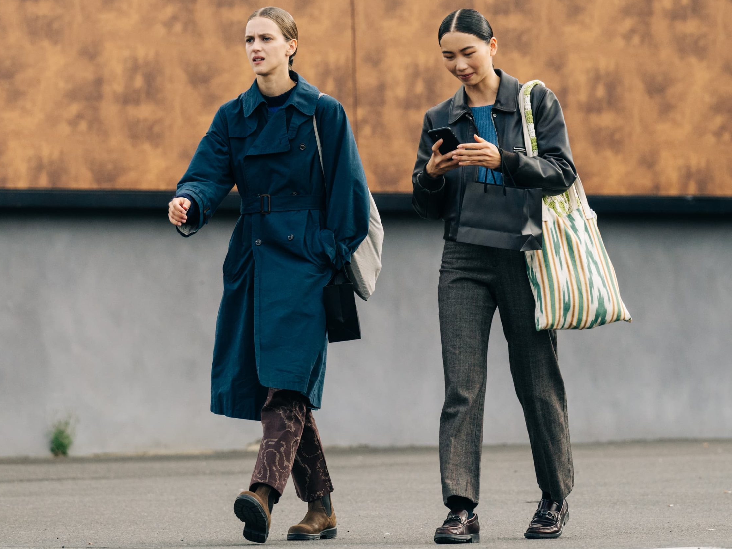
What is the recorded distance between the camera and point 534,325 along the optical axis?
936 cm

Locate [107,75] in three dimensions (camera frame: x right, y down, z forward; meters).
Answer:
(-2.05, -1.58, 19.33)

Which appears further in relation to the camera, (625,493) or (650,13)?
(650,13)

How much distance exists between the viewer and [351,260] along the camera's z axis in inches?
377

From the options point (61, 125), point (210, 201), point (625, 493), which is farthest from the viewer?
point (61, 125)

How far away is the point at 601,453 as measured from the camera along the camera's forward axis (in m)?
19.2

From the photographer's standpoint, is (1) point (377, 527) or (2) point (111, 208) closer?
(1) point (377, 527)

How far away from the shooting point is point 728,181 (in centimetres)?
2163

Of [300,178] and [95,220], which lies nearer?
[300,178]

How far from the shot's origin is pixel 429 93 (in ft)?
67.0

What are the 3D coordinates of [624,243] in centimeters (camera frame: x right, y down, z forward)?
(228, -27, 2153)

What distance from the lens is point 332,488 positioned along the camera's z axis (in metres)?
9.71

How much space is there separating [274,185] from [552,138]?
1.09 metres

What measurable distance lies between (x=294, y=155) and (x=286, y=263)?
436 mm

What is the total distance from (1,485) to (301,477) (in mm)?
5949

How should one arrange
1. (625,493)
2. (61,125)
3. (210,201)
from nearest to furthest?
(210,201)
(625,493)
(61,125)

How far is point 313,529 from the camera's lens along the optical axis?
9604 millimetres

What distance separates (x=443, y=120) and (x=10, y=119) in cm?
990

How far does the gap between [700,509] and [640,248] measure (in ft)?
32.6

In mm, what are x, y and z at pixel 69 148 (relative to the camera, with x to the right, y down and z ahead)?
(-2326, -985, 19177)

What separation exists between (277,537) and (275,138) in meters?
1.66

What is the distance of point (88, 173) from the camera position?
19.2 metres

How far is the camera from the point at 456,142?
8997 millimetres
